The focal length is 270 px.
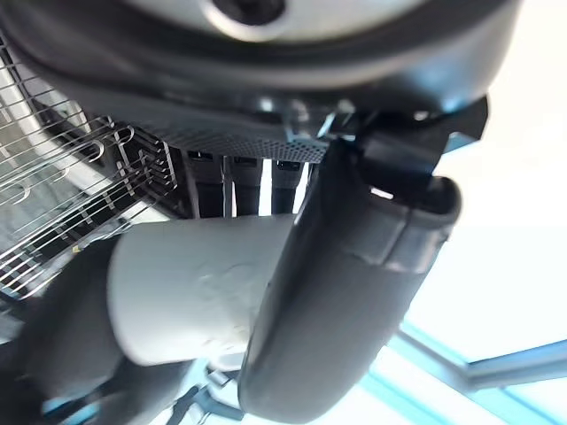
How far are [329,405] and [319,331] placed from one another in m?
0.038

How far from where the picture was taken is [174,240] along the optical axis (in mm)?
114

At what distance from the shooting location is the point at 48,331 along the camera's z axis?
0.097 metres

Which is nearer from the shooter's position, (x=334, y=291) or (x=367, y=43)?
(x=367, y=43)

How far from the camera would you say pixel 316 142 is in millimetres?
69

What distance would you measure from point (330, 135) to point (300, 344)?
0.055 m

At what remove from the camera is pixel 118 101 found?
0.050 meters

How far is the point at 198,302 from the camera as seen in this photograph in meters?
0.101

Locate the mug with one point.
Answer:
(190,297)

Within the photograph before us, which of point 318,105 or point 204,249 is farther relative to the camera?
point 204,249

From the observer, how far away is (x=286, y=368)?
0.080m

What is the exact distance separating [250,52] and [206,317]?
0.291 feet

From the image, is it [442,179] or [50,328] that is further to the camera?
[50,328]

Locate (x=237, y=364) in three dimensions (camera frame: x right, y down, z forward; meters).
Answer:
(-0.024, 0.059, 0.112)

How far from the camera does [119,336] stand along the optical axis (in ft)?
0.331

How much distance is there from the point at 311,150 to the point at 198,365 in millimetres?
115

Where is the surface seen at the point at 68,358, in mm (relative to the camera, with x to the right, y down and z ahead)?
(-83, 50, 98)

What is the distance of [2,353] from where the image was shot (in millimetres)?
93
